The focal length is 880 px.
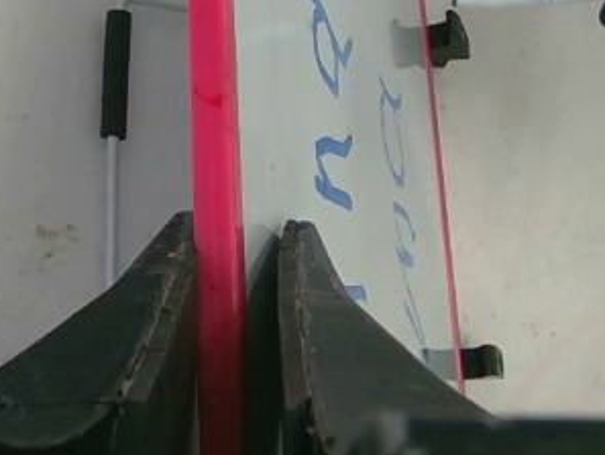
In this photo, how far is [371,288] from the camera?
0.223 metres

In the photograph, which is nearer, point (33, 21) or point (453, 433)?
point (453, 433)

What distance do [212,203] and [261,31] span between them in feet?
0.127

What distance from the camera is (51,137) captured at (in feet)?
1.097

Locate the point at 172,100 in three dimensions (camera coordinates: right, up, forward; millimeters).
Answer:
(-54, 52, 359)

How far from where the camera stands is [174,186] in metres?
0.354

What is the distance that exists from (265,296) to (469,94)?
1.094 ft

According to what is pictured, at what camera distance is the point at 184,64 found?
36.5cm

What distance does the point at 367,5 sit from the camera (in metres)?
0.261

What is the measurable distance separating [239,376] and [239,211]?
0.075 ft

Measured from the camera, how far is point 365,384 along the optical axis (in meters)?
0.083

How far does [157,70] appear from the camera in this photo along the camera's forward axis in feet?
1.177

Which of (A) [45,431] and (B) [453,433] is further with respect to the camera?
(A) [45,431]

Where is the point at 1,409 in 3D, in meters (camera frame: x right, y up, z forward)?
(-0.025, -0.015, 0.073)

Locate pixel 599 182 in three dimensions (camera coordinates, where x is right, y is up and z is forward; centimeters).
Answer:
(15.9, 2.5, 47.6)

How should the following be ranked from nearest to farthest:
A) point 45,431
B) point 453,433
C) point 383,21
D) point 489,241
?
point 453,433, point 45,431, point 383,21, point 489,241

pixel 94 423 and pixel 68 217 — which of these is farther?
pixel 68 217

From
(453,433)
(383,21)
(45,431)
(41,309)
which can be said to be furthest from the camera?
(41,309)

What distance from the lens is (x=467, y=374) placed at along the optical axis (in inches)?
15.68

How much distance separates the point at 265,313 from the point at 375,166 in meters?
0.125

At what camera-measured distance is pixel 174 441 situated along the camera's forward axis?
0.330 feet

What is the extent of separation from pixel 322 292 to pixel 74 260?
23.9 centimetres
